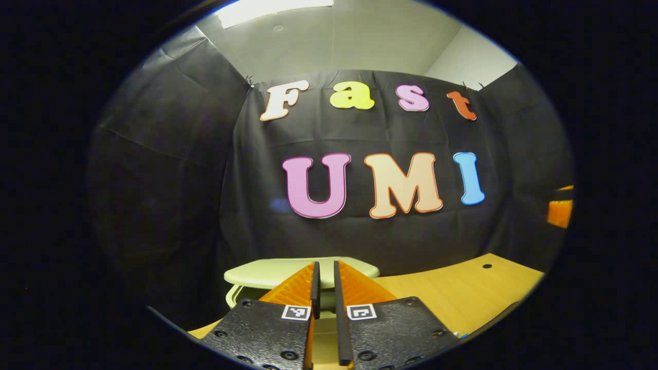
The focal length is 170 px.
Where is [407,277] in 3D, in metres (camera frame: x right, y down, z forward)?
(0.343, 0.440, 0.556)

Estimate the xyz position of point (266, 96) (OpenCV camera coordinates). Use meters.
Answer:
(-0.373, -0.624, 0.796)

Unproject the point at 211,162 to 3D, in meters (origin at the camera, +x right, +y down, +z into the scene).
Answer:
(-0.539, -0.136, 0.610)

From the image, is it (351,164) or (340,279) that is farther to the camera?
(351,164)

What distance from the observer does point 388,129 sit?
679mm

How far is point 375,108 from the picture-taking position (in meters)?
0.701

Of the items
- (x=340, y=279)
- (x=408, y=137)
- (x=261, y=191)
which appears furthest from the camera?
(x=261, y=191)

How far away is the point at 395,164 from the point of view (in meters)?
0.643

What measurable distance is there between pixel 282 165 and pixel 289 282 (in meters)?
0.677

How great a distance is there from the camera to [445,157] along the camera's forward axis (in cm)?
60.6

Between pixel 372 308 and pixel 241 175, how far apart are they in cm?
85.3

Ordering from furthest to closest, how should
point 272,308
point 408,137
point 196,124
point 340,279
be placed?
point 408,137, point 196,124, point 340,279, point 272,308

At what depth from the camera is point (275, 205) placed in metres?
0.719

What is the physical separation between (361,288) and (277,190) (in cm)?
68.1

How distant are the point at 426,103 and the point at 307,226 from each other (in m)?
0.939

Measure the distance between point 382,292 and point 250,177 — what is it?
31.88 inches

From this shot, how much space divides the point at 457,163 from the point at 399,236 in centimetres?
46.8

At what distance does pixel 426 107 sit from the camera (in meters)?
0.654

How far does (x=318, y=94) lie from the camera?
0.741 m

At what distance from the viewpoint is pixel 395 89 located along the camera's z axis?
70.0 centimetres

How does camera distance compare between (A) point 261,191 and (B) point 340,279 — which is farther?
(A) point 261,191

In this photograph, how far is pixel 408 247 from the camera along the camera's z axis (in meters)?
0.600

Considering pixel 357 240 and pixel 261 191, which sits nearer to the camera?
pixel 357 240
